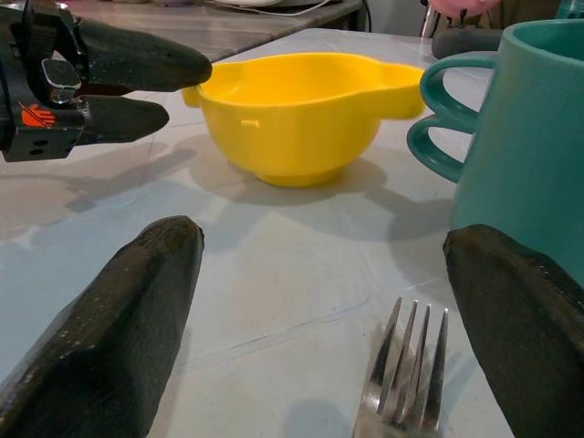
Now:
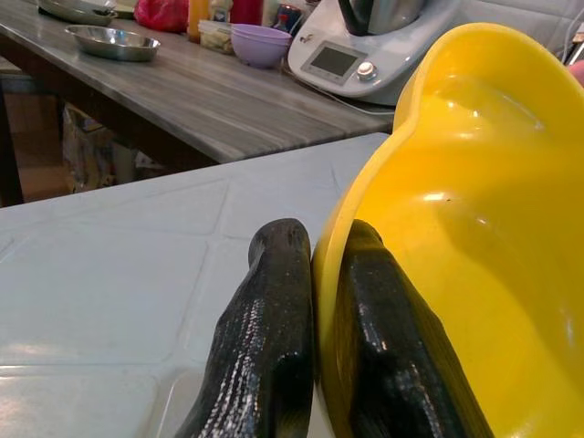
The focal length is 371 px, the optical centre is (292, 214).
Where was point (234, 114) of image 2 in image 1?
hidden
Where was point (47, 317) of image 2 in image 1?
[36, 194]
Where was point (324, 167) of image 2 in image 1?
hidden
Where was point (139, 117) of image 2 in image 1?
hidden
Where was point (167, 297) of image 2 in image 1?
[131, 165]
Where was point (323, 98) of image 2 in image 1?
[245, 14]
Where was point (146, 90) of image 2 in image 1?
hidden
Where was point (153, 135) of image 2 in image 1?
hidden
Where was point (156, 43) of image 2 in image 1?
[63, 5]
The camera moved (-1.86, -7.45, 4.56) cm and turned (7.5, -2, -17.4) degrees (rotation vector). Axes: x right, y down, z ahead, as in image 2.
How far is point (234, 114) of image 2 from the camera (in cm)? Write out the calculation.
Same point in image 1: hidden, so can't triangulate
Estimated depth ≈ 52.9 cm
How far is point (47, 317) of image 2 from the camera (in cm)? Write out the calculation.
Same point in image 1: (36, 194)
Lens distortion: small
With the camera's turn undone = (36, 194) rotated by (-7.5, 2, 17.4) degrees = (67, 170)
Shift in y = 170 − 317 = -147 px
Pixels from centre = 170 − 214 = -44 px
Depth = (focal length × move down − pixels from centre × move ahead) / shift = (371 × (-7.45) − (-44) × 4.56) / (-147) = (-2763.95 − (-200.64)) / (-147) = -2563.31 / (-147) = 17.4 cm
